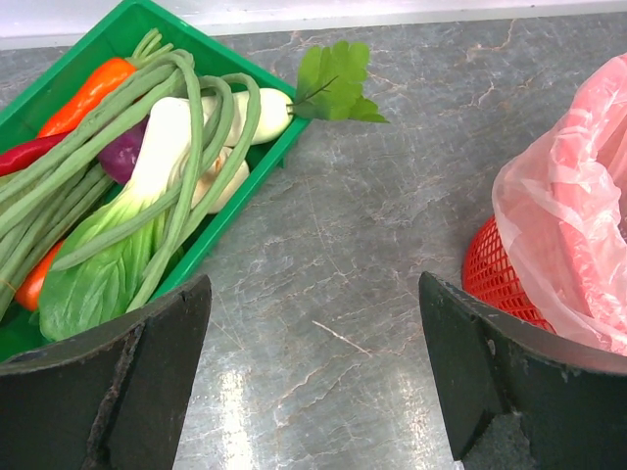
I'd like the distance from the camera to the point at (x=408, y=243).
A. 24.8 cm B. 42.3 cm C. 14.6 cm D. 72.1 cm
B
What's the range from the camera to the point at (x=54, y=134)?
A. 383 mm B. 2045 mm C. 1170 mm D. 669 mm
A
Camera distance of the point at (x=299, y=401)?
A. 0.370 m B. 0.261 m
A
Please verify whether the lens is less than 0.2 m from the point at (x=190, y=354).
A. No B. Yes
B
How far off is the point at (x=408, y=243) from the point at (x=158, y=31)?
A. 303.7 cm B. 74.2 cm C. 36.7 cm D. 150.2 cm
C
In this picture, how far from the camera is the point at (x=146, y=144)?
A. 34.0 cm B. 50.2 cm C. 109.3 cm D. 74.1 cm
A
